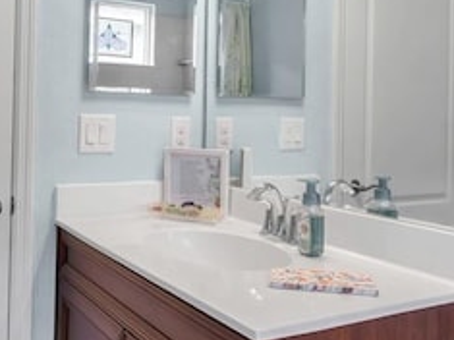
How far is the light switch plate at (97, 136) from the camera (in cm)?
183.2
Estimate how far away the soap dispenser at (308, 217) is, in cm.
140.4
